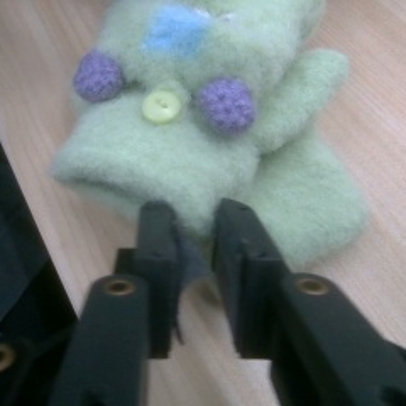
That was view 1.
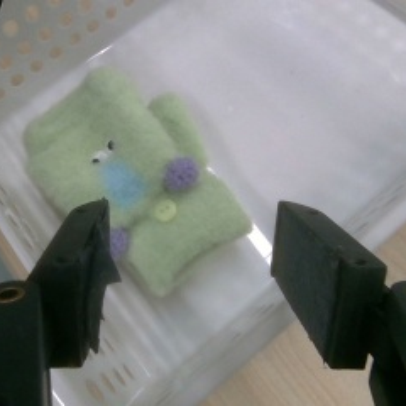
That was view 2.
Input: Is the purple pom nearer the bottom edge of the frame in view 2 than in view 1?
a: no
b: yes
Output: b
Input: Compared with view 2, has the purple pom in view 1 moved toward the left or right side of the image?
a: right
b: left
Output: b
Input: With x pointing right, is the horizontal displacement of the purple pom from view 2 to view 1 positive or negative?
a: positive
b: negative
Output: b
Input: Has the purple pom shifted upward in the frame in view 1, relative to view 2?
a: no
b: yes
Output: b
